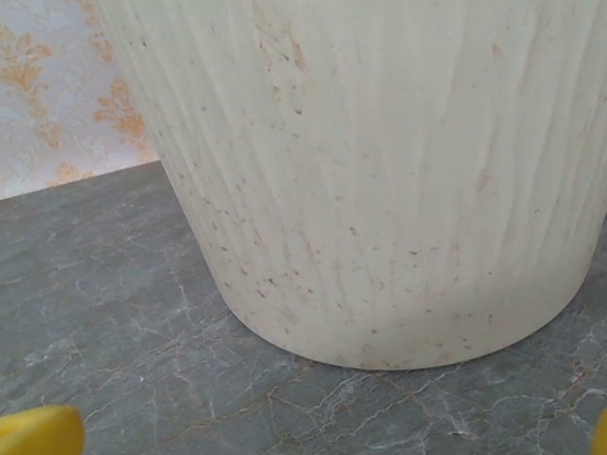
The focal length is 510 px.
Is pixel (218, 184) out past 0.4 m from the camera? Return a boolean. false
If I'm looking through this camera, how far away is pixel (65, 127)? 0.465 m
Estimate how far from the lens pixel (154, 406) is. 0.229 m
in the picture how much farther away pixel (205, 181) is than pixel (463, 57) 0.060 m
